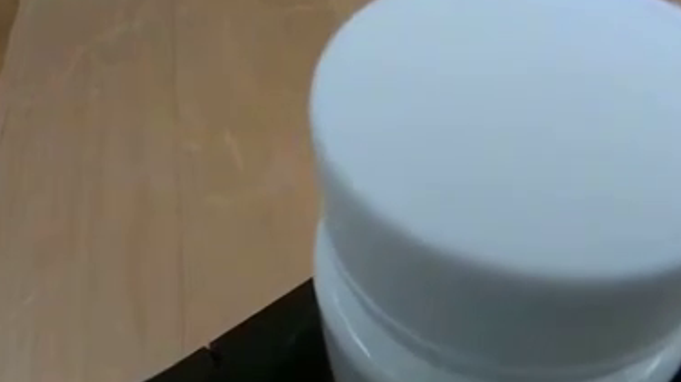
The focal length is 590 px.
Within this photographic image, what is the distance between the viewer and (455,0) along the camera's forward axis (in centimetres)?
6.7

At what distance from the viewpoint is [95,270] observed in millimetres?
100

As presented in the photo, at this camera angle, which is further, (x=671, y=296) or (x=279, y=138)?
(x=279, y=138)

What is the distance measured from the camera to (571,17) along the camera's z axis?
0.064 metres

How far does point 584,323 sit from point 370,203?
2.2 centimetres

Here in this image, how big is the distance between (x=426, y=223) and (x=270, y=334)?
0.126 ft

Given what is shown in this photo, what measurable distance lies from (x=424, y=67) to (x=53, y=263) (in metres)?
0.073

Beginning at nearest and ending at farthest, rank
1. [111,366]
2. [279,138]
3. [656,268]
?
[656,268] < [111,366] < [279,138]

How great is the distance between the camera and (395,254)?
0.053 meters

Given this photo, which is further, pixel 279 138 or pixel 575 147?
pixel 279 138

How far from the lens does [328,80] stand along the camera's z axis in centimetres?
6.1

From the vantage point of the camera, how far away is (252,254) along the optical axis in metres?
0.113

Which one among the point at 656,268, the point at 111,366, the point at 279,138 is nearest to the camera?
the point at 656,268

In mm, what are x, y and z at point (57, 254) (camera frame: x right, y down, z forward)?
(-47, 11, 102)

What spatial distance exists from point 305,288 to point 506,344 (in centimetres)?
4.6

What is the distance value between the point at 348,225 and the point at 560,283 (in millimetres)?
20

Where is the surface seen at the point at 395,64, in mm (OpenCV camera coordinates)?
(6, -13, 62)

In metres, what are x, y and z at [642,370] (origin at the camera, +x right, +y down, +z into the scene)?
(0.032, 0.019, 0.060)

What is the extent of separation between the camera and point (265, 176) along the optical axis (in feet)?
0.413

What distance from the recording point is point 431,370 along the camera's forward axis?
0.062 metres

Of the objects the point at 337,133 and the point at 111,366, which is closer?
the point at 337,133

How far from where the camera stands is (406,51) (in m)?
0.063

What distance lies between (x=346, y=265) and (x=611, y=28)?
3.9 centimetres
